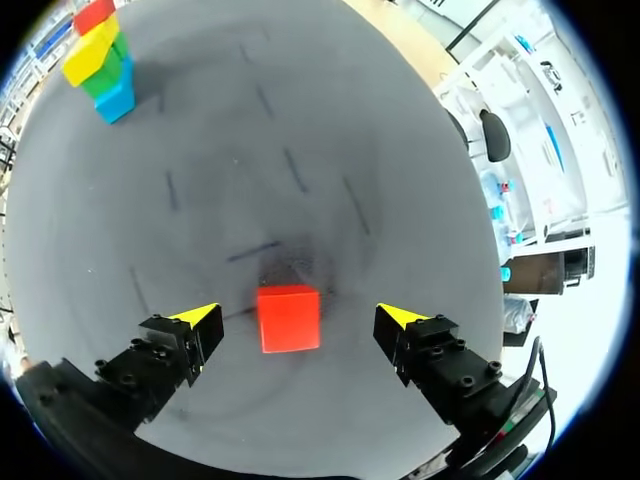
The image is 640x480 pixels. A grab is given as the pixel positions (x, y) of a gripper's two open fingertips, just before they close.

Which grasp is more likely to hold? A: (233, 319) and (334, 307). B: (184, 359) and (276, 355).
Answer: A

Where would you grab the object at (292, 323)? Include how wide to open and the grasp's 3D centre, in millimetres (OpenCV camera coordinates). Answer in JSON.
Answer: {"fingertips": [[240, 314], [327, 307]], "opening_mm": 52, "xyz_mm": [-12, 47, 118]}

